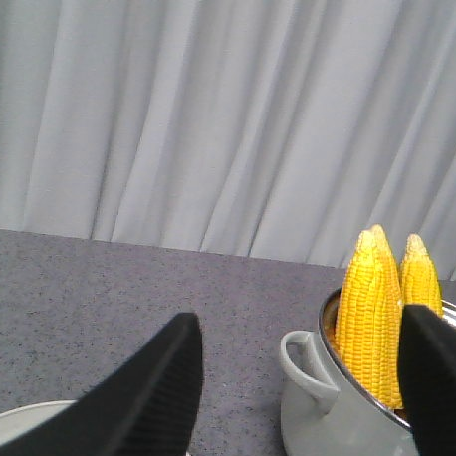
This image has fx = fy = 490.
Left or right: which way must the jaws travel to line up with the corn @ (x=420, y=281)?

right

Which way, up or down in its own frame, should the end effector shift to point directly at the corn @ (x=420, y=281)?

down

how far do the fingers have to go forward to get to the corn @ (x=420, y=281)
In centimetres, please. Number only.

35.3

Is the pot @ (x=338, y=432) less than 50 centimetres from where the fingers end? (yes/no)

Yes.

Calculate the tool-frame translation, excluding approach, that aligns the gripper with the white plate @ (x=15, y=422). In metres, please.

0.215 to the left and 0.215 down

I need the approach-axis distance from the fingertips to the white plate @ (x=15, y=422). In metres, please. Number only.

0.201

